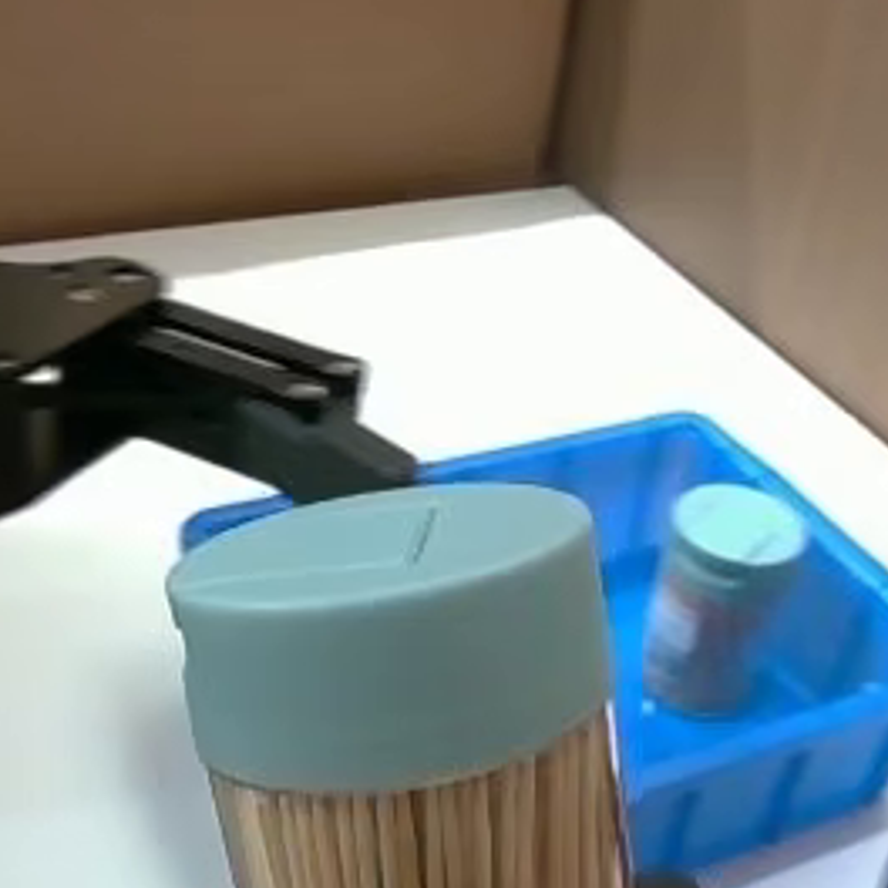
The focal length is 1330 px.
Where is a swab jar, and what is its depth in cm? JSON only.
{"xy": [422, 825], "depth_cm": 12.8}
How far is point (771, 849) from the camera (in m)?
0.481
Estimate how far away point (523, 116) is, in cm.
89.8
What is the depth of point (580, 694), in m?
0.133
